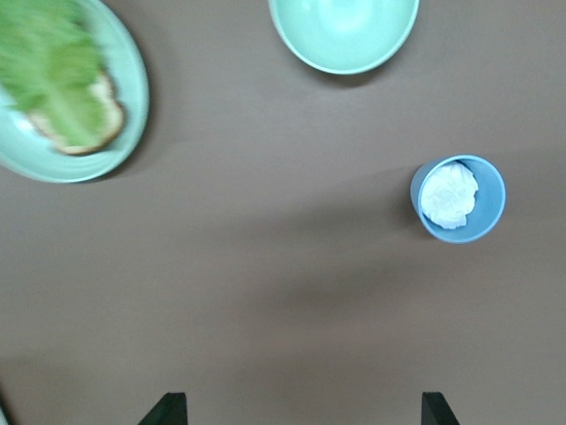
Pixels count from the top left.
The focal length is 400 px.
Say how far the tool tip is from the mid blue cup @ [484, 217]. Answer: around 11.5 in
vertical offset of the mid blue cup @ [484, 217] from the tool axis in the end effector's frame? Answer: 2.9 in up
